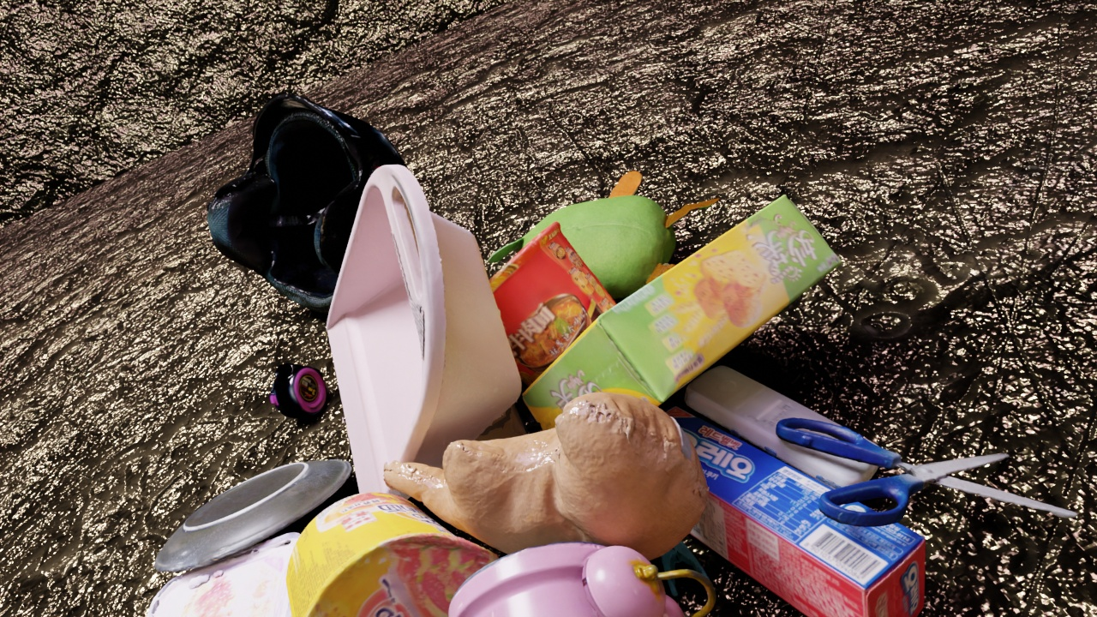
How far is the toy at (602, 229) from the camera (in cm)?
83.5
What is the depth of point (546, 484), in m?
0.469
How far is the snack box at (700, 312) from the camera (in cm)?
59.4
